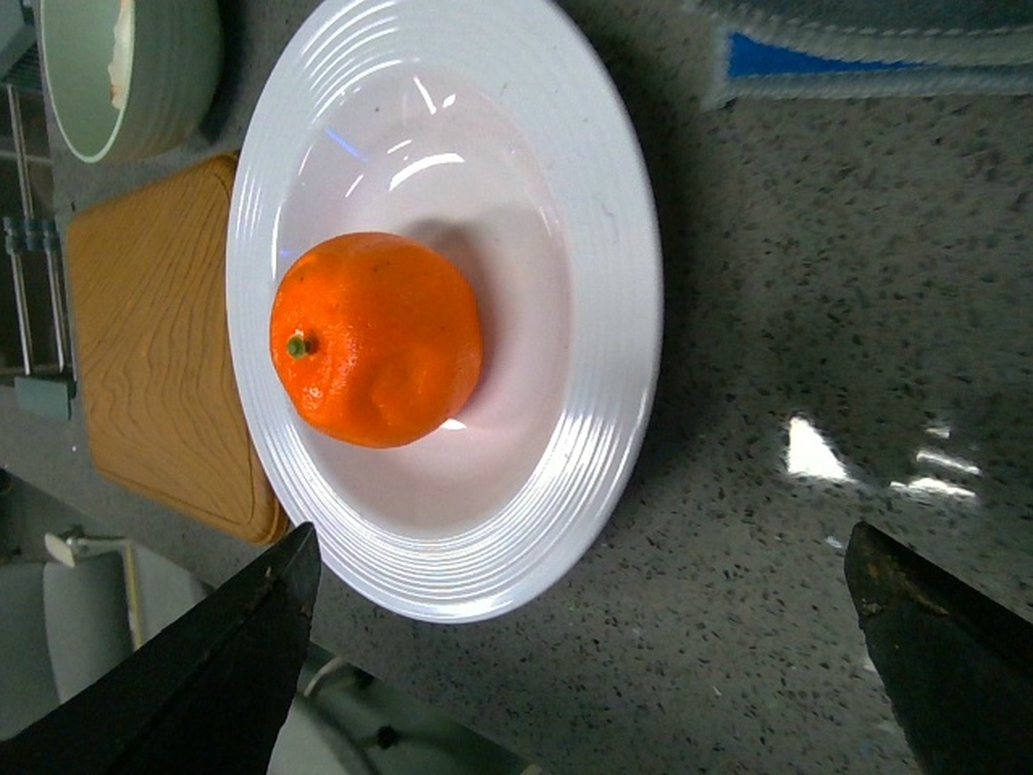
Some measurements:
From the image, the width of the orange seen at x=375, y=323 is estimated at 2.9 in.
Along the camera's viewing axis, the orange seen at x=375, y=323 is 7.6 in out.
